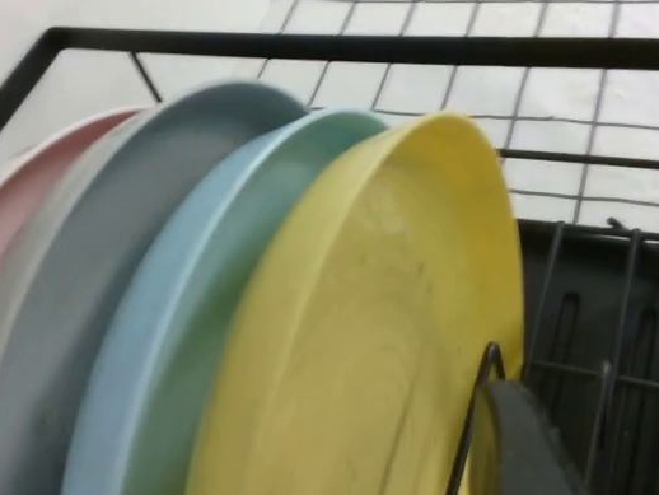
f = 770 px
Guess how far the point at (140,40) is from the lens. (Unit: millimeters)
314 mm
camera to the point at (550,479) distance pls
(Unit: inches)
3.4 in
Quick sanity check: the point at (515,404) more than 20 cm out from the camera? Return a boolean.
False
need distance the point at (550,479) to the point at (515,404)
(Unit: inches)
0.7 in
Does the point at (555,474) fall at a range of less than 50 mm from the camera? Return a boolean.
False
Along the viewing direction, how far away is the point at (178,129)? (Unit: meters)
0.167 m
